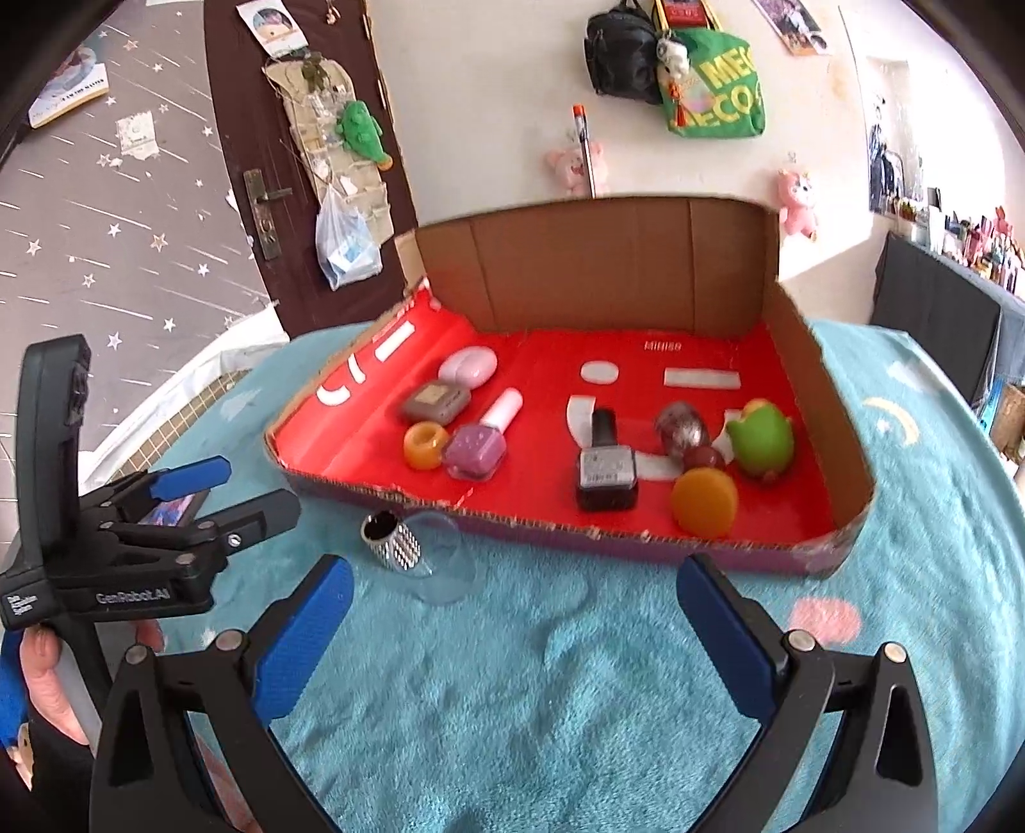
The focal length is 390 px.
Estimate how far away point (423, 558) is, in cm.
21.9
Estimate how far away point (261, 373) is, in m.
0.533
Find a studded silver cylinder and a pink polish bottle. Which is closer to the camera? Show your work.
Studded silver cylinder: pixel (389, 539), depth: about 19.5 cm
Pink polish bottle: pixel (475, 452), depth: about 24.5 cm
Comparison: 19.5 < 24.5
Answer: studded silver cylinder
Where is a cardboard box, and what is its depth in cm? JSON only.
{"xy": [649, 284], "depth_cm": 33.1}
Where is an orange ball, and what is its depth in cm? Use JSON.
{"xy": [706, 502], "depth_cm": 17.6}
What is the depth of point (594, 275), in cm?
34.5
